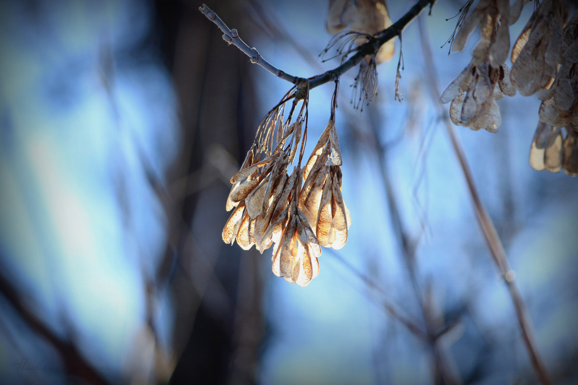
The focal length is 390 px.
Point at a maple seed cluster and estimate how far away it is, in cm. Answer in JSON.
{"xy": [288, 196], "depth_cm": 19.3}
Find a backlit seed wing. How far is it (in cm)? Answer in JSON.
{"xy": [338, 218], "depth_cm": 18.8}
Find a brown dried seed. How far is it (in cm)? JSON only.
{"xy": [252, 168], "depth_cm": 19.7}
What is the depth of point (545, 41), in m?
0.179
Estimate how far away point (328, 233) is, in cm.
18.9
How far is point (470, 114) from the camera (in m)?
0.190
